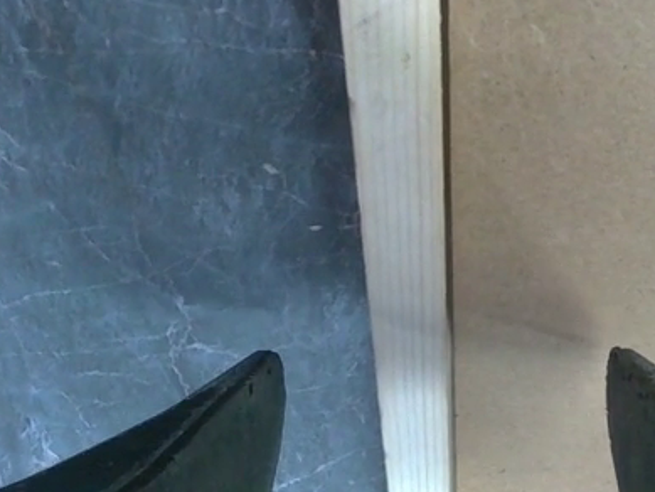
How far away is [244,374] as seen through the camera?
0.413 ft

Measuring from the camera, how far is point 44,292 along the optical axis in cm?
17.2

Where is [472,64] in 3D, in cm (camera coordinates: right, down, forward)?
(2.6, -3.3, 13.0)

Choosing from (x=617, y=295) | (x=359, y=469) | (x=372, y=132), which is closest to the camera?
(x=372, y=132)

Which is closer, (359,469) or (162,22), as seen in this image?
(162,22)

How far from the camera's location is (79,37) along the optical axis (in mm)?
137

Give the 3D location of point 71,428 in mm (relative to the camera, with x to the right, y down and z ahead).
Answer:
(-64, 47, 198)

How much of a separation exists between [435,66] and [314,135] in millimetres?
31

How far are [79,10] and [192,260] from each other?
5.4 centimetres

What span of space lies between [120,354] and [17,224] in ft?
0.125

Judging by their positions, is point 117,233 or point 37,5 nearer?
point 37,5

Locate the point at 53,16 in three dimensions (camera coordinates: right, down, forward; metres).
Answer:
(-0.046, -0.039, 0.136)

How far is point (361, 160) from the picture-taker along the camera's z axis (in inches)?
5.16

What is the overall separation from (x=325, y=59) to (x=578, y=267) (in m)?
0.069

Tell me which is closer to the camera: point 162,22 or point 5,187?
point 162,22

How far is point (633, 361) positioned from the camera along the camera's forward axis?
0.121 m

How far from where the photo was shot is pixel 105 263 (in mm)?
166

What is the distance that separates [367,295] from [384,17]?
0.058m

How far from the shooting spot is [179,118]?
0.144 metres

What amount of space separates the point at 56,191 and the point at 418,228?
0.073 meters

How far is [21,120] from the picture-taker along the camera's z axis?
5.83 inches

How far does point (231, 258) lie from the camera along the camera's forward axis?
16.1cm

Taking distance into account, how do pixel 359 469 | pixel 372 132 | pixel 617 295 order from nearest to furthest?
pixel 372 132, pixel 617 295, pixel 359 469
